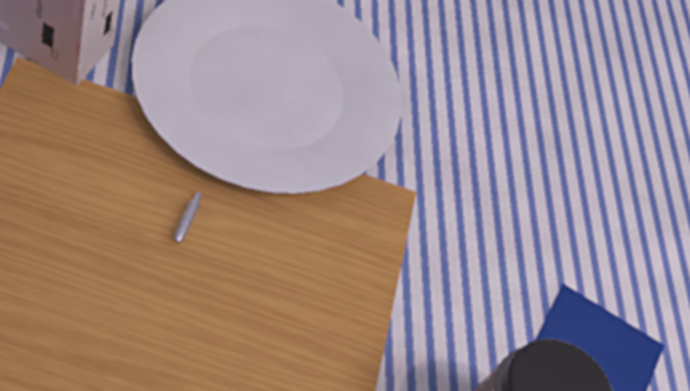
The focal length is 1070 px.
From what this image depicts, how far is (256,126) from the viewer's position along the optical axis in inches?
37.86

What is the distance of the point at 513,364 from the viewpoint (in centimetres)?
77.5

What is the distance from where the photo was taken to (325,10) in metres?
1.052

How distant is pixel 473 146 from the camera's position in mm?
1028

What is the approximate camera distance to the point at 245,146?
3.100ft

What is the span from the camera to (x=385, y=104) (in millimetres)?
1005
